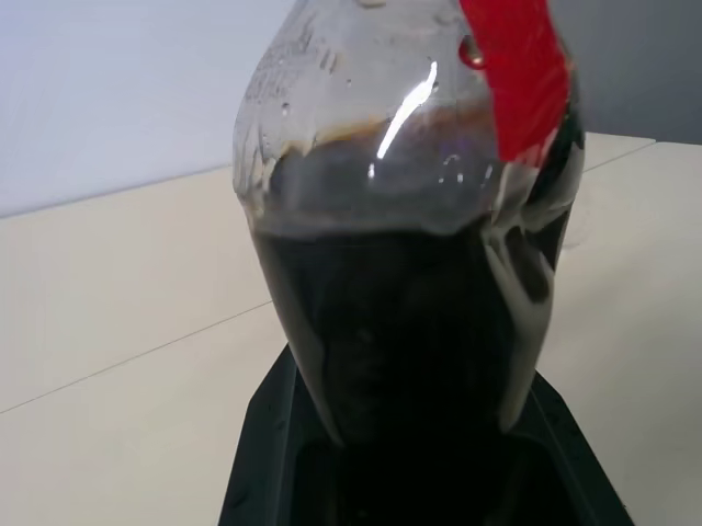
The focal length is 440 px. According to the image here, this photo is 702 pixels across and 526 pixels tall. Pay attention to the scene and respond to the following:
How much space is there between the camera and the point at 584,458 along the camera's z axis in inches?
2.42

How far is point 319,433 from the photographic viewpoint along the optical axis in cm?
6.3

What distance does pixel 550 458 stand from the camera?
6.2cm

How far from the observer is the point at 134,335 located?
0.897 ft

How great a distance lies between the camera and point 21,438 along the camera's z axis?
0.673 feet

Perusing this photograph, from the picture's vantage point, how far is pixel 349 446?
2.45 inches

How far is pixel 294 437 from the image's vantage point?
0.06 meters

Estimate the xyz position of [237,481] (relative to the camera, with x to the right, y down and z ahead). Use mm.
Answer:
(-15, 29, 57)

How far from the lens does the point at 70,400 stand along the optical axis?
0.23 metres

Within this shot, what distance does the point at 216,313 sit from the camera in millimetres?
289
